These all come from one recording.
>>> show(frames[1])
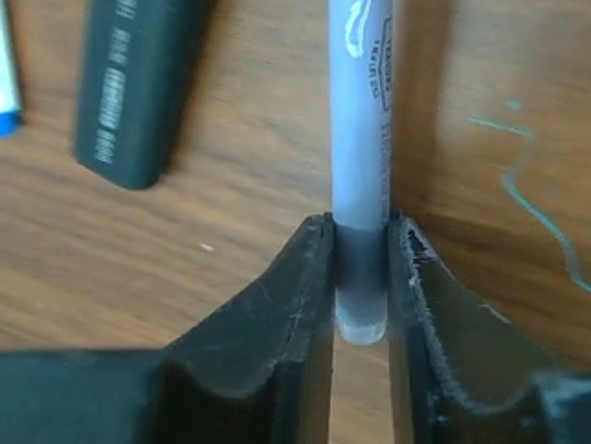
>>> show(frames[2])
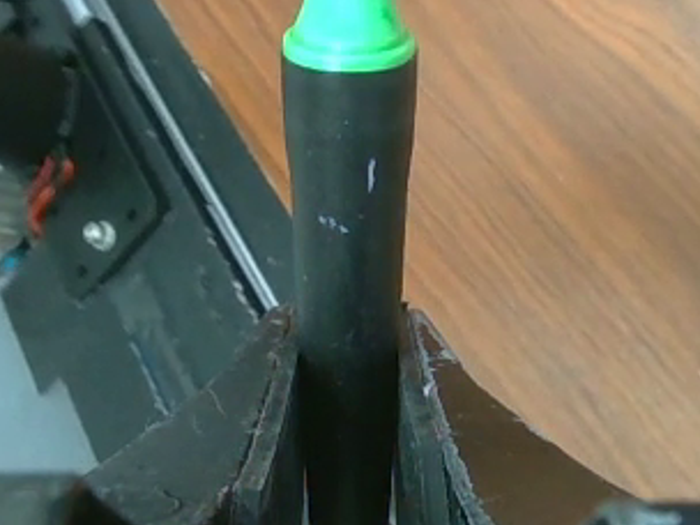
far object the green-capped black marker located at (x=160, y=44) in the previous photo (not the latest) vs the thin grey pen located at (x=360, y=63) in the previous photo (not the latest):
green-capped black marker
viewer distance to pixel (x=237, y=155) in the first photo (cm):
16.6
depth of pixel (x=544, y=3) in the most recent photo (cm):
31.8
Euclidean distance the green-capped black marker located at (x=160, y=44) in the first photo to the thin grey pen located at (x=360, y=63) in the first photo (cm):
5.0
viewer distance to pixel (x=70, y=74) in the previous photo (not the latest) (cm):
18.1
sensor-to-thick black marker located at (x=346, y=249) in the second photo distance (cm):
10.9
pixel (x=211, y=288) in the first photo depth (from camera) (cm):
18.4
